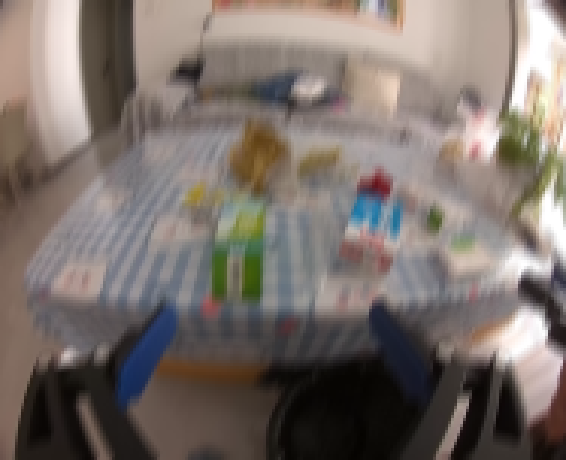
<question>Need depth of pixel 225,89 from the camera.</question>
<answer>About 140.0 centimeters</answer>
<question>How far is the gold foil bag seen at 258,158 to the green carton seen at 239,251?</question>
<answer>About 22.1 centimeters</answer>
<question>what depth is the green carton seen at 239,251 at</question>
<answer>About 21.8 centimeters</answer>
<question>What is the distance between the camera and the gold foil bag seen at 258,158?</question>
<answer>About 38.9 centimeters</answer>
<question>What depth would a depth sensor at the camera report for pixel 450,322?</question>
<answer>About 29.0 centimeters</answer>
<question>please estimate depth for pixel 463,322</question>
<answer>About 30.5 centimeters</answer>
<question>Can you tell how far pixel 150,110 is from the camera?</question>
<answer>About 99.5 centimeters</answer>
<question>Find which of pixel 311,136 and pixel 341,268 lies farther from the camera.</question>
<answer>Pixel 311,136</answer>
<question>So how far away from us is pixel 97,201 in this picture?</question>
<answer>About 34.6 centimeters</answer>
